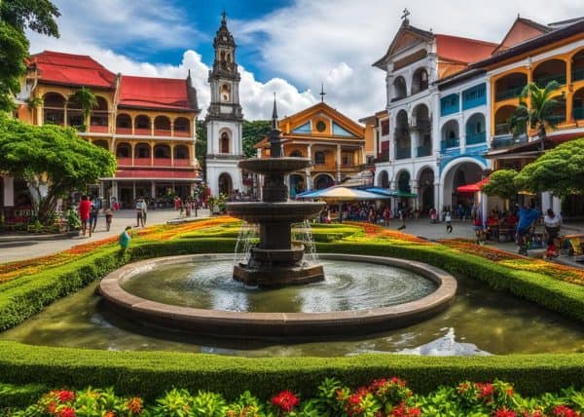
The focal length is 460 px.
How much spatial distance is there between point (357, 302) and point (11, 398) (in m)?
5.44

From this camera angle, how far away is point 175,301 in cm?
822

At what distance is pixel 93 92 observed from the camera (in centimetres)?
4328

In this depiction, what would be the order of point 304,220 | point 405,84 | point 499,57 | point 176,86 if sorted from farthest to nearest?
point 176,86, point 405,84, point 499,57, point 304,220

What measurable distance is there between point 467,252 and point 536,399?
26.9 feet

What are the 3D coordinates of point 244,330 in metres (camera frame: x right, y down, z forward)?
(-0.66, 1.70, 6.45)

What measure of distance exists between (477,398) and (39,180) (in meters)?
22.2

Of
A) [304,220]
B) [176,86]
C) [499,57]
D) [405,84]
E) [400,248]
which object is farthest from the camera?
[176,86]

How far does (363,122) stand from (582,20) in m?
30.5

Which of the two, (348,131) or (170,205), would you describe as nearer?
(170,205)

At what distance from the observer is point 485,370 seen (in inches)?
173

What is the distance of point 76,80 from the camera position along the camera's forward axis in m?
42.9

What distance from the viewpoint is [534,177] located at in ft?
42.2

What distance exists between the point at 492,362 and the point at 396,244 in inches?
354

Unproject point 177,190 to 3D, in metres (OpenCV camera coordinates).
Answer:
(-11.68, -1.84, 47.34)

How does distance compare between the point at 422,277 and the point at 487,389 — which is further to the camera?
the point at 422,277

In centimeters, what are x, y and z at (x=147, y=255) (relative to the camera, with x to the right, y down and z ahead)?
(-424, 139, 1361)

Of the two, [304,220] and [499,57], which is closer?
[304,220]

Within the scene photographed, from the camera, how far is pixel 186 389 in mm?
4312

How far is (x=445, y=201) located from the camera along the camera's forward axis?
32.2 m

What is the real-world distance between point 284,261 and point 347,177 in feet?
143

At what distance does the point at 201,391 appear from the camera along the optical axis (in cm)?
429

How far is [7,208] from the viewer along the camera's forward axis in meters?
23.5
